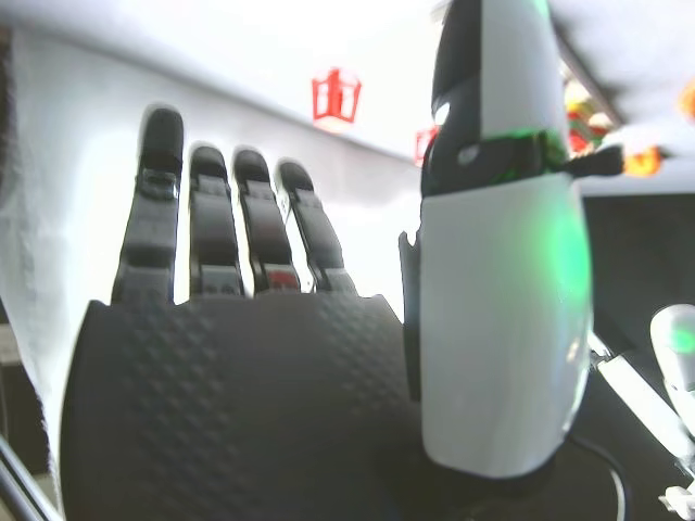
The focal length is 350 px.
- is point (603, 68) further away than 540mm from cam
- nope
- Quick one: depth of point (629, 91) (mm)?
- Point (629, 91) sits 279mm from the camera.
- Which is closer to the camera if you compare point (629, 35) and point (390, 68)?
- In this photo, of point (629, 35) and point (390, 68), the one closer to the camera is point (629, 35).
- Measure how far point (629, 91) and point (603, 68) are from each other. (in mm)
- The estimated distance from point (603, 68) to point (629, 91) is 51mm.
